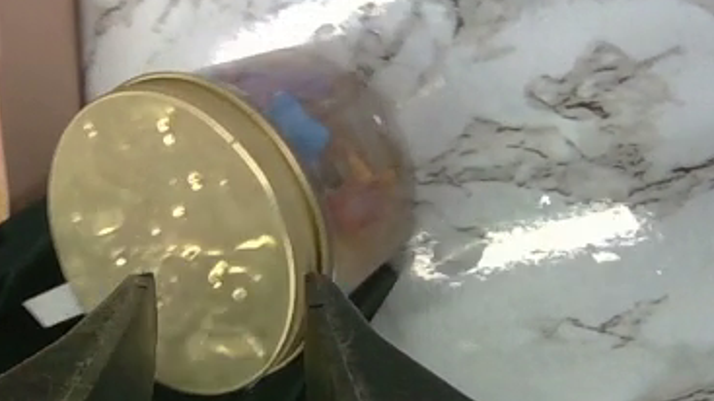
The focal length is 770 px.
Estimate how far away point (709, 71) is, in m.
0.176
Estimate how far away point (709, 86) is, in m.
0.177
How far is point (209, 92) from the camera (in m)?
0.183
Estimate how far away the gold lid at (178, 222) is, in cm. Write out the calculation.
Real size ≈ 7.8 cm
Endpoints: (91, 106), (281, 359)
Apparent size = √((281 - 91)² + (359 - 106)²) = 316 px
Distance from the camera = focal length × real size / apparent size = 770 × 7.8 / 316 = 19.0 cm
